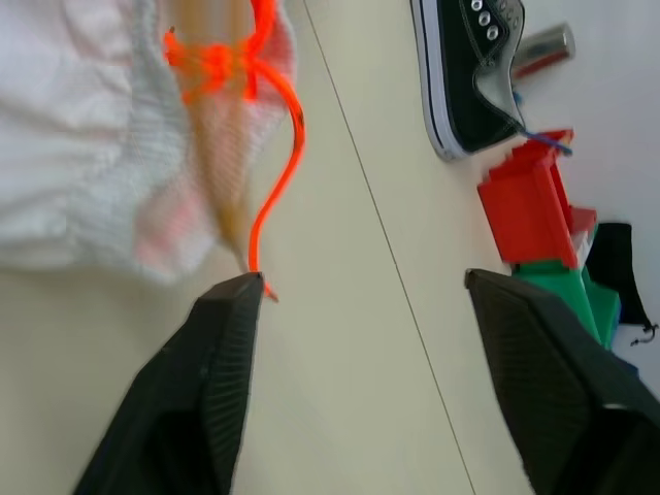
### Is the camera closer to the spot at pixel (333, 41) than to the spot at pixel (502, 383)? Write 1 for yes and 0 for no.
0

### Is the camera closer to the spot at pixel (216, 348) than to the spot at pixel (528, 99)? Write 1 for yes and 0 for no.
1

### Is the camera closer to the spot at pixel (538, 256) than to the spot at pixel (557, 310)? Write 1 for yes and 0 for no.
0

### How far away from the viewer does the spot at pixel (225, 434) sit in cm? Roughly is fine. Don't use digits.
Seven centimetres

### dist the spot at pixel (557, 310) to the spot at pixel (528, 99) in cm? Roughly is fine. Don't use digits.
Sixty centimetres

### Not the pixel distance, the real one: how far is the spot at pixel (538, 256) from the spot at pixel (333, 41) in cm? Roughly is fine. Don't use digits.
Thirty-three centimetres

